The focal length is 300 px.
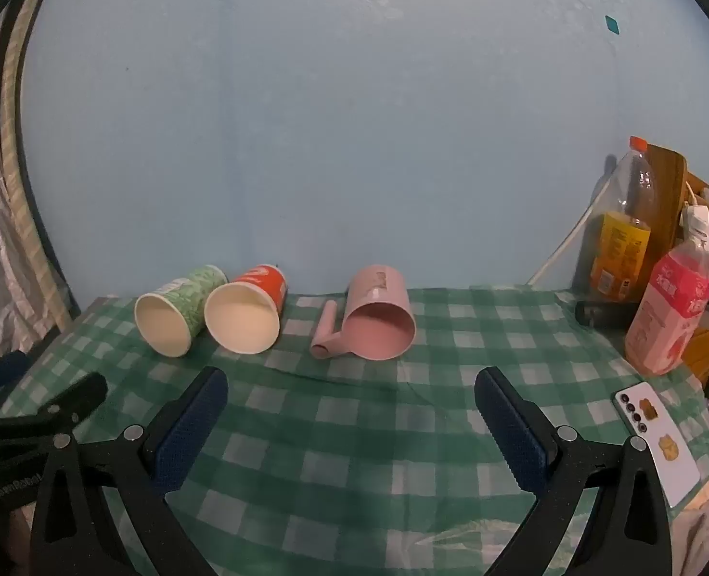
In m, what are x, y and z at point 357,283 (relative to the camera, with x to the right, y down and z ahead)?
(0.004, -0.005, 0.330)

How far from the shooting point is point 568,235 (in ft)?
1.201

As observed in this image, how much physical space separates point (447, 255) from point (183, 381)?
0.369 meters

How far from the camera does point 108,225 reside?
1.240ft

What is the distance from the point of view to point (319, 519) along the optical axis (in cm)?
16.2

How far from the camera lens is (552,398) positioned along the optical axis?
0.236m

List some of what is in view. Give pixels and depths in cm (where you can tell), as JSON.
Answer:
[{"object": "yellow-labelled bottle", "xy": [622, 245]}, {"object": "red paper cup", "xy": [247, 312], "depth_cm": 36.7}, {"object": "green checked cloth", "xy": [355, 456], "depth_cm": 21.0}, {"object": "pink bottle", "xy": [670, 317]}, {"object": "pink mug", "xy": [379, 317], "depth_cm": 35.8}, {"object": "white phone", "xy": [658, 442]}]

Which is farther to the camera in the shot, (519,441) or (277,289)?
(277,289)

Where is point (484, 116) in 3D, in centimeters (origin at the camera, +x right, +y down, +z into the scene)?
(16.2, -21.3, 29.9)

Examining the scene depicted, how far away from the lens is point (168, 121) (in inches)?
11.98

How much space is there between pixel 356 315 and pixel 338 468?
0.182 metres

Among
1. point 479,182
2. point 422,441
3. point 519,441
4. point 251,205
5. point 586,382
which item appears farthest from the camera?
point 251,205

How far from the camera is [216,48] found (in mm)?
258

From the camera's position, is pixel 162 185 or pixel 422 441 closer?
pixel 422 441

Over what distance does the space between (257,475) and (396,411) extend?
133 millimetres

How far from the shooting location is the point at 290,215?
14.77 inches

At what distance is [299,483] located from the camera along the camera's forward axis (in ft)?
0.618

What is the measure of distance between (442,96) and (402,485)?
1.307ft
